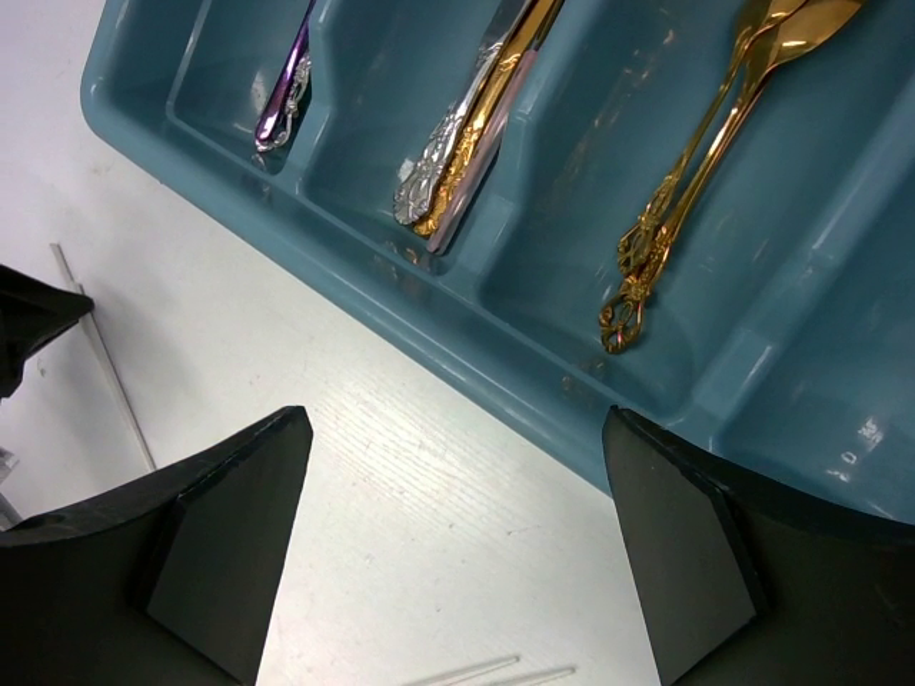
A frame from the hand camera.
What lateral direction should the gripper take to approach the teal-blue tray @ (774, 358)?
Answer:
right
In this photo, is the gold spoon @ (789, 42) on the right or the left side of the gripper?
Answer:
right
